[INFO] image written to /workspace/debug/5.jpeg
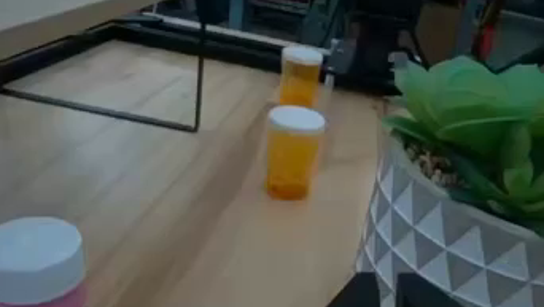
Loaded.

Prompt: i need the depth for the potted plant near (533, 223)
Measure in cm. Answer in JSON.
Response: {"answer_cm": 18.0}

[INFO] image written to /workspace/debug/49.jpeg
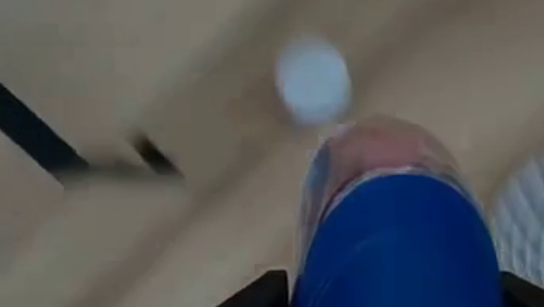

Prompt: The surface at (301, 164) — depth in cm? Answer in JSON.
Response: {"answer_cm": 35.5}

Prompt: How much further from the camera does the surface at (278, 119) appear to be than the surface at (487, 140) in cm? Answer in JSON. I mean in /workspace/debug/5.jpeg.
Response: {"answer_cm": 20.5}

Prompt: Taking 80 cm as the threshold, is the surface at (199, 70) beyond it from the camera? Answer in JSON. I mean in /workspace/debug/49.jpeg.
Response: {"answer": false}

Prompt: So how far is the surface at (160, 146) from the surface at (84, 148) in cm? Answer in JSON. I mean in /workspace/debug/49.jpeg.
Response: {"answer_cm": 4.7}

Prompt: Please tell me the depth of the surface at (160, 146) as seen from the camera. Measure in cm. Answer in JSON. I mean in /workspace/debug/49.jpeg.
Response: {"answer_cm": 35.7}

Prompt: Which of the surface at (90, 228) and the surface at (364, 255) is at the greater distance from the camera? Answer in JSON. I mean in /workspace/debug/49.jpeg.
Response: {"answer": "surface at (90, 228)"}

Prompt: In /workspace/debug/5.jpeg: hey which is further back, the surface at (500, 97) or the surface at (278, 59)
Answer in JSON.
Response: {"answer": "surface at (278, 59)"}

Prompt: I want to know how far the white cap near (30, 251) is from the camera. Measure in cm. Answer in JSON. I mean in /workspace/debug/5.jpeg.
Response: {"answer_cm": 21.8}

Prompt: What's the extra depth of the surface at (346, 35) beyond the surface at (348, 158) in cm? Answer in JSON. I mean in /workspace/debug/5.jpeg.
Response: {"answer_cm": 22.3}

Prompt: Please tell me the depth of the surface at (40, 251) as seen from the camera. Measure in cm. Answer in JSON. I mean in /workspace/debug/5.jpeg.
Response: {"answer_cm": 21.9}

